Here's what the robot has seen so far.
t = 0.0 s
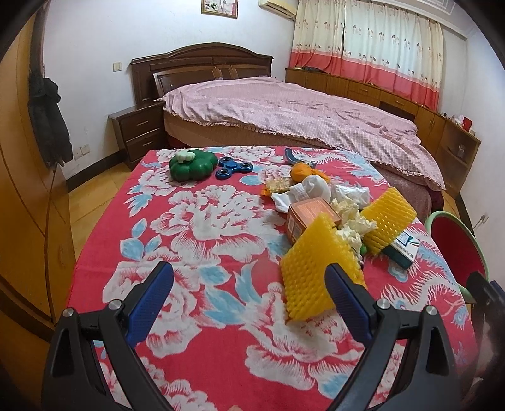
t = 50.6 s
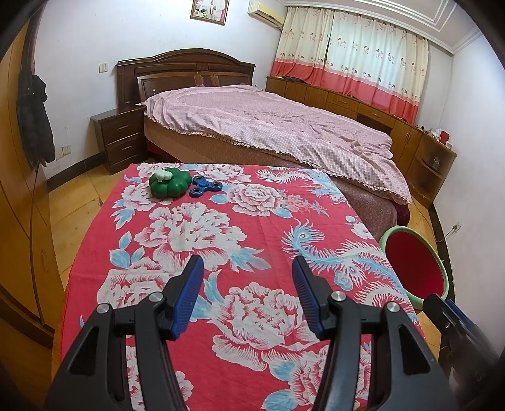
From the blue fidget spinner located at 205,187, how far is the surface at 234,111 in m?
1.139
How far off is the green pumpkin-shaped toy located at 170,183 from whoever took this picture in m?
0.363
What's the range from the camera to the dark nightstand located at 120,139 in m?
1.271
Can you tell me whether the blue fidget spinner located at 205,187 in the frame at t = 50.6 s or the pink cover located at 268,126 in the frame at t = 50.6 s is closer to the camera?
blue fidget spinner
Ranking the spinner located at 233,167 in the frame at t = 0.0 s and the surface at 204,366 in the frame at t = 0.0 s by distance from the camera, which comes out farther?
spinner located at 233,167 in the frame at t = 0.0 s
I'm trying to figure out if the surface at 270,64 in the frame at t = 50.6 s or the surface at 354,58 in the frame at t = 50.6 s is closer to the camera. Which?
surface at 354,58 in the frame at t = 50.6 s
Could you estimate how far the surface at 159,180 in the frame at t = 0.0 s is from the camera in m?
0.336
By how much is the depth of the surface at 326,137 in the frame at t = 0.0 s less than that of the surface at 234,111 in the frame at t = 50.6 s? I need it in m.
0.568
